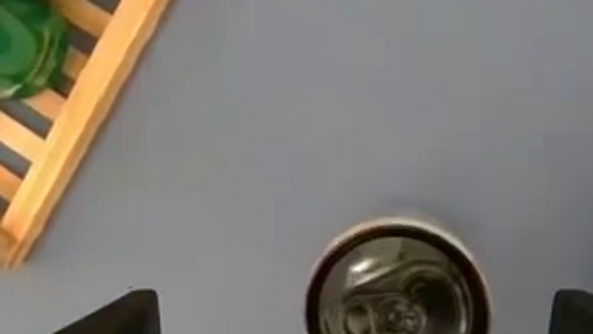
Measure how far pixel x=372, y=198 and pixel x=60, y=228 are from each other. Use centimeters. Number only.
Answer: 17.9
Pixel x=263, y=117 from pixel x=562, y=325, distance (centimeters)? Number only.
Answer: 26.0
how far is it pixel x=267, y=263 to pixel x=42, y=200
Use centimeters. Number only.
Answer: 12.9
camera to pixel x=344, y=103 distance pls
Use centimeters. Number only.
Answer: 34.3
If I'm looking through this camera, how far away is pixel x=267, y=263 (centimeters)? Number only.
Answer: 34.8
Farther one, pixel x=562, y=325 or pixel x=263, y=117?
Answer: pixel x=263, y=117
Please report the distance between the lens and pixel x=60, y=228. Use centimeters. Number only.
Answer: 36.6
